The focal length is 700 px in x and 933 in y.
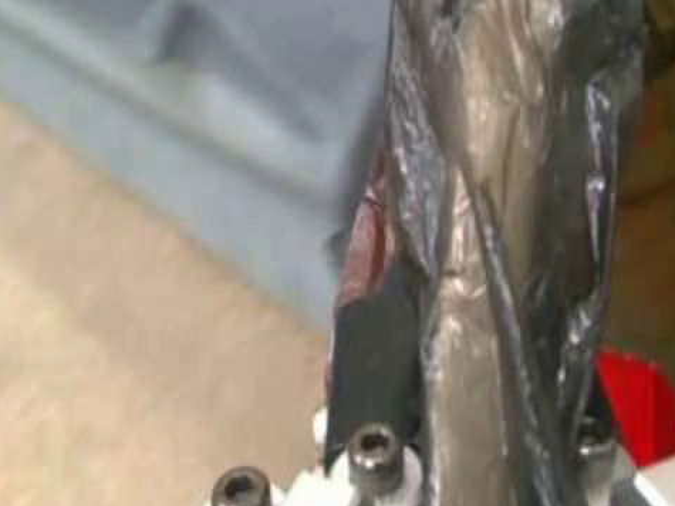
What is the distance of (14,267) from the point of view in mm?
764

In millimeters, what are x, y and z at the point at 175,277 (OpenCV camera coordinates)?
(-161, 20, 715)

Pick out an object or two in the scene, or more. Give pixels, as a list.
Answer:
- dark bag liner (512, 167)

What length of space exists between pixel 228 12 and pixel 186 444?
304 millimetres

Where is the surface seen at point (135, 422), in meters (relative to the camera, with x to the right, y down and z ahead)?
(-0.177, 0.113, 0.629)

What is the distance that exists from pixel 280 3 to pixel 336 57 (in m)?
0.049

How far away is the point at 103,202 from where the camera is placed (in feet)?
2.619

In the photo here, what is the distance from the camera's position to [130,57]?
19.23 inches

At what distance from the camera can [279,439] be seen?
605 mm

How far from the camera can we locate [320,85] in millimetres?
391

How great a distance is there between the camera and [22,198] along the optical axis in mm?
826

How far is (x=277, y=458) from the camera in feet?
1.955

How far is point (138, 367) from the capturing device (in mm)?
662
